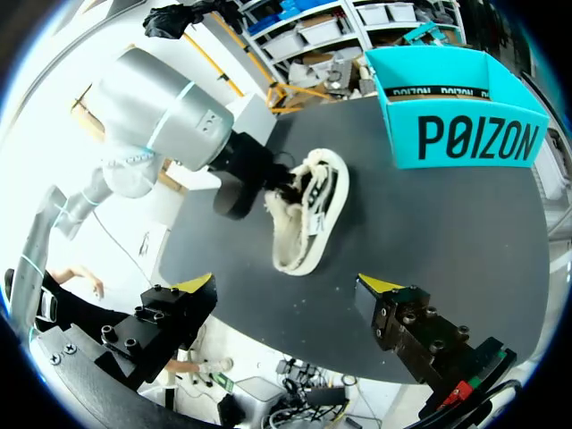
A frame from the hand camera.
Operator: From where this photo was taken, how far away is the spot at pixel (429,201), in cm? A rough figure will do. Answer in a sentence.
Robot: Measured from the camera, the spot at pixel (429,201) is 26 cm away.
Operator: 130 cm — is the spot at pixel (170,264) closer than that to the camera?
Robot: yes
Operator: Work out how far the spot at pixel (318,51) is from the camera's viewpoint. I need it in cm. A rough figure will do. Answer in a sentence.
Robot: The spot at pixel (318,51) has a depth from the camera of 176 cm.
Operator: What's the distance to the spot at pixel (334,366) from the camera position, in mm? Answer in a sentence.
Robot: Along the camera's viewing axis, the spot at pixel (334,366) is 224 mm out.
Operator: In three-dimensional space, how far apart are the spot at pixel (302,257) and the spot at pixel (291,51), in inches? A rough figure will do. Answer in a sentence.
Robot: A string stretched from the spot at pixel (302,257) to the spot at pixel (291,51) would measure 92 in.
